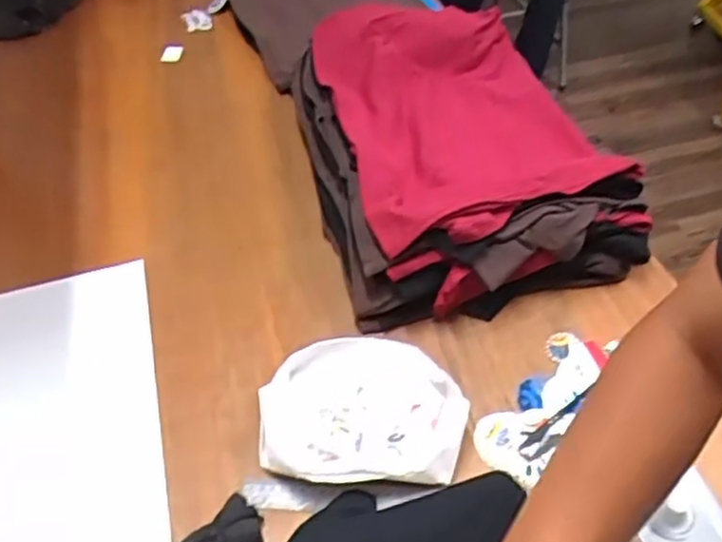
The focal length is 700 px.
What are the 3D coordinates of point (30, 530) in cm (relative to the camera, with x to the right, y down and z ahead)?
(-40.0, 31.4, 87.3)

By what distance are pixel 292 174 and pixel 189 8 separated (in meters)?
0.48

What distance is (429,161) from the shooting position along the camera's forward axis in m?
0.95

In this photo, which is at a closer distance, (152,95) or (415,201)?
(415,201)

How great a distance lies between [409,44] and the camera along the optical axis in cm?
101.9

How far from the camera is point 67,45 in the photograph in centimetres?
133.5

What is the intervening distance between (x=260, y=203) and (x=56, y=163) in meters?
0.31

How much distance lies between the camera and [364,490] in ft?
2.15

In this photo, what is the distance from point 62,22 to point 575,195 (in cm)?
103.9

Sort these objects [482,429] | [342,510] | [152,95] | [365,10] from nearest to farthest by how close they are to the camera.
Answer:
[342,510], [482,429], [365,10], [152,95]

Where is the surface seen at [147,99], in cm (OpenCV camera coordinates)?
(-35.6, -28.7, 117.2)

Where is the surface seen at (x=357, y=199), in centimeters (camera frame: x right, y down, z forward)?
(-0.4, -8.2, 80.0)

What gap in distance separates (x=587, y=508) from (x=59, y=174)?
36.23 inches

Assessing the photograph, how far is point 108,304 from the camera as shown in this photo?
893 mm

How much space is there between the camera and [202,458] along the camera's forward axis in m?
0.70

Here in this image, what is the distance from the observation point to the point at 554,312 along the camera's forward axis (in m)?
0.81

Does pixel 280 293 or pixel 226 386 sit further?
pixel 280 293

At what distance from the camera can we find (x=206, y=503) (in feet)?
2.27

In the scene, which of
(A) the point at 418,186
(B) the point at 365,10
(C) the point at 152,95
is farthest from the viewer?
(C) the point at 152,95

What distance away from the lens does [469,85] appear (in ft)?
3.42

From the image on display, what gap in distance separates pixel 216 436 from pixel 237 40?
0.77 metres

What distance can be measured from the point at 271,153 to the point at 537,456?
64.5 cm

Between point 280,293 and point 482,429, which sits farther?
point 280,293
